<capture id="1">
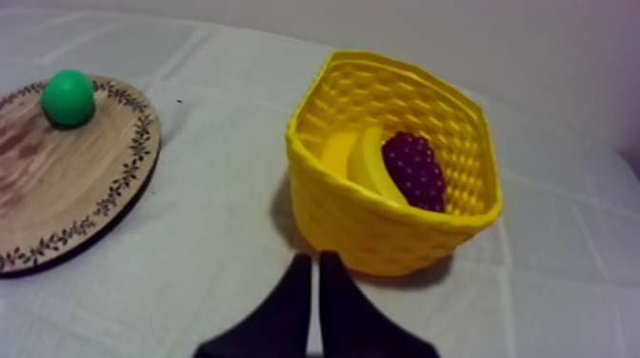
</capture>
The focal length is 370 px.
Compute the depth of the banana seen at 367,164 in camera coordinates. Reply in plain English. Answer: Roughly 36.3 cm.
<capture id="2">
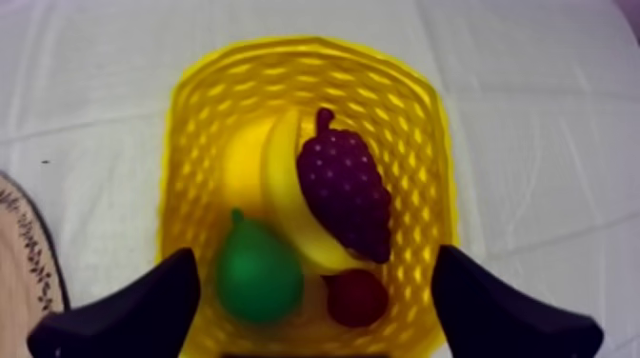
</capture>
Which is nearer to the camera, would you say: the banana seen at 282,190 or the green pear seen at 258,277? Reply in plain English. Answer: The green pear, it seems.
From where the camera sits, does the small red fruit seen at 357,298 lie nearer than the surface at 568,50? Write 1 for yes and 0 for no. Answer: 1
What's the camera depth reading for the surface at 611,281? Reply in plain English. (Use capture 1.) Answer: Maybe 38.2 cm.
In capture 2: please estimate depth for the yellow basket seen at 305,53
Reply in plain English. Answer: It's 24.6 cm away.
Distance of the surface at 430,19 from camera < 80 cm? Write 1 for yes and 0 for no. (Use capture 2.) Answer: 1
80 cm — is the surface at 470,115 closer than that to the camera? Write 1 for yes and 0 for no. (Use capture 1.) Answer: 1
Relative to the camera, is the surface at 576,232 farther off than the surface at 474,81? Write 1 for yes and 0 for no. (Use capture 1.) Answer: 0
